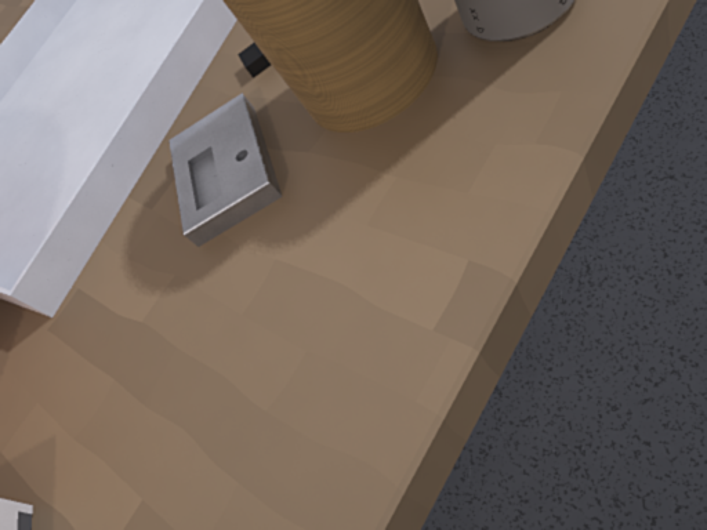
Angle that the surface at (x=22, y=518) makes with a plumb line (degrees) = 0 deg
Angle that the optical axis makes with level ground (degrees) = 49 deg
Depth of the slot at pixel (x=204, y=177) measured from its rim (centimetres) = 0.4 cm
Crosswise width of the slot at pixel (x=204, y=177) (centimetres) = 1.5 cm
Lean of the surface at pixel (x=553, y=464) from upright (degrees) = 90 deg
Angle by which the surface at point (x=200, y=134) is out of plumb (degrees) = 90 deg
